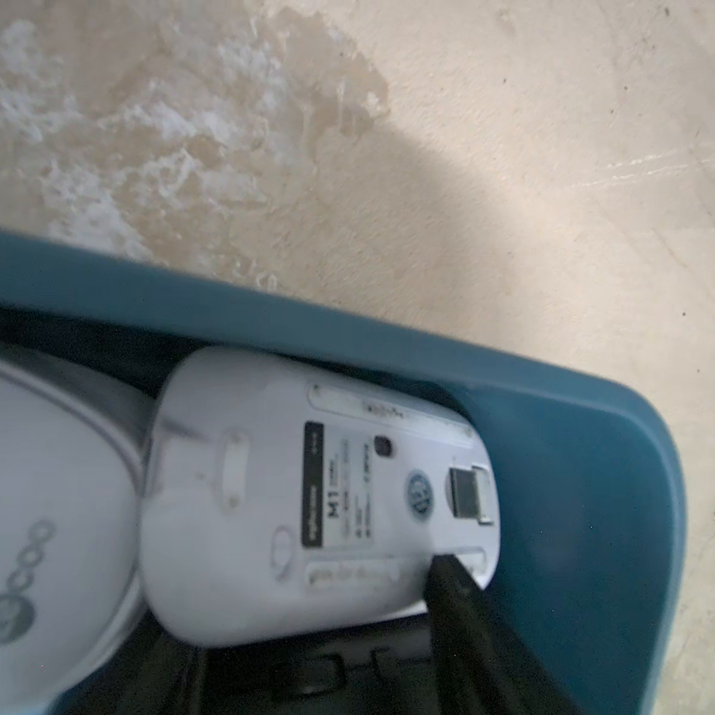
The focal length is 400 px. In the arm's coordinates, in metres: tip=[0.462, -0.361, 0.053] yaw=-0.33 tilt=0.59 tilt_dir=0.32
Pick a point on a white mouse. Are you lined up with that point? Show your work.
White mouse: at (267, 496)
Going straight down, the gripper lands at: (326, 572)
Error right in the image ≈ -0.020 m
Error up in the image ≈ 0.029 m
Image right, in the arm's axes = (cos(yaw), sin(yaw)) = (cos(-0.33), sin(-0.33)) = (0.946, -0.324)
Image up, in the arm's axes = (-sin(yaw), cos(yaw)) = (0.324, 0.946)
Move = error right × image right + error up × image up = -0.020 × (0.946, -0.324) + 0.029 × (0.324, 0.946) = (-0.010, 0.034) m
Target = tip + move = (0.462, -0.361) + (-0.010, 0.034) = (0.452, -0.327) m
Length of the move = √((-0.010)² + 0.034²) = 0.035 m
Lined up (within 0.02 m)? 0.035 ≥ 0.02, so no
